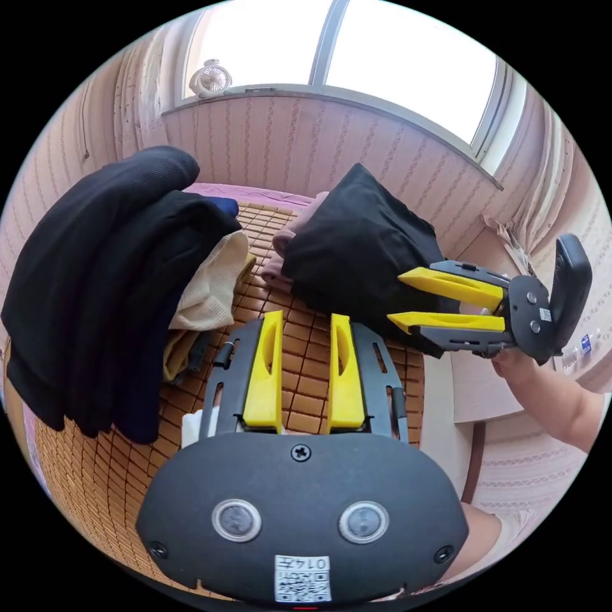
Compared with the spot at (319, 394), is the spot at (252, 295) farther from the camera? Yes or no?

Yes.

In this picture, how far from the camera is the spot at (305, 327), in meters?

0.251 metres.

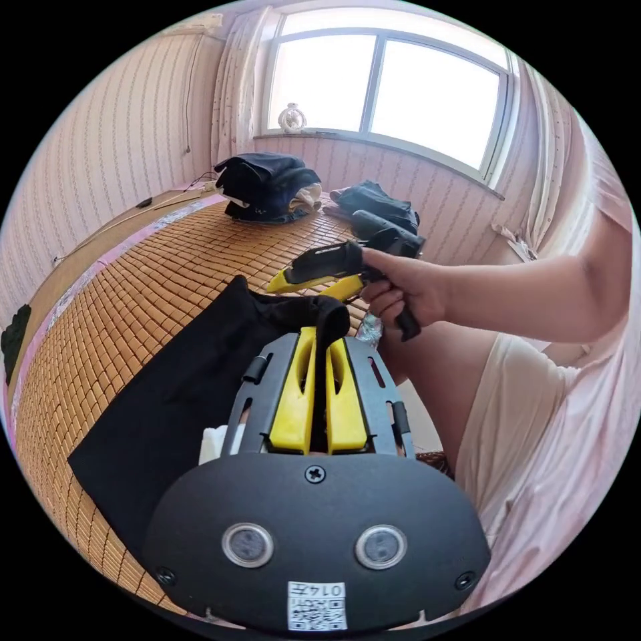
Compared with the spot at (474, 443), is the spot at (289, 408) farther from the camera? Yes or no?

No.

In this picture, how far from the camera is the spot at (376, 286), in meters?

0.208 metres.

